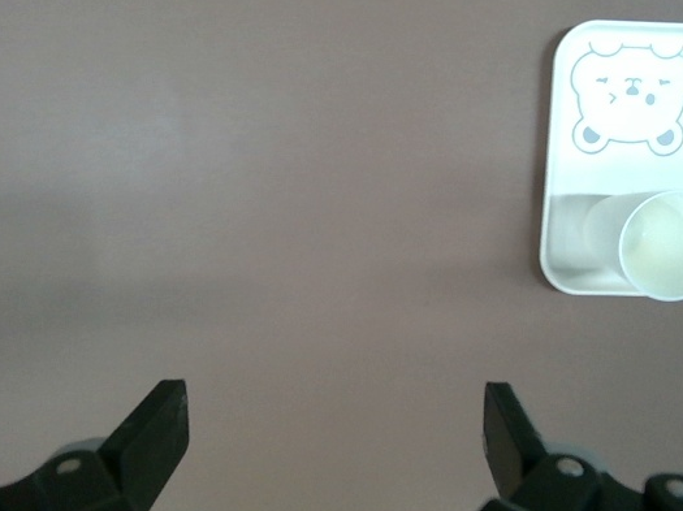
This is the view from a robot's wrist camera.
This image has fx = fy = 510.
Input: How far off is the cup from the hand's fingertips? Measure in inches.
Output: 13.9 inches
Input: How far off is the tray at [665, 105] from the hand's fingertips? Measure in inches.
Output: 15.2 inches
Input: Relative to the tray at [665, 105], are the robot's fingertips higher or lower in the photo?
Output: lower
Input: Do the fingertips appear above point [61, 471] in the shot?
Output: yes
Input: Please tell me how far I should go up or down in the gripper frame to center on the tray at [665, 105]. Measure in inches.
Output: up: 5.2 inches
